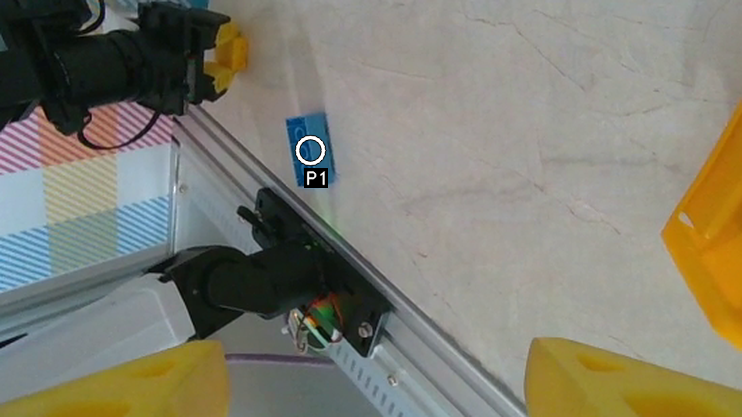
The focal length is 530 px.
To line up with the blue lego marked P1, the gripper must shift left.
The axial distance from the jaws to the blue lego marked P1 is 35.0cm.
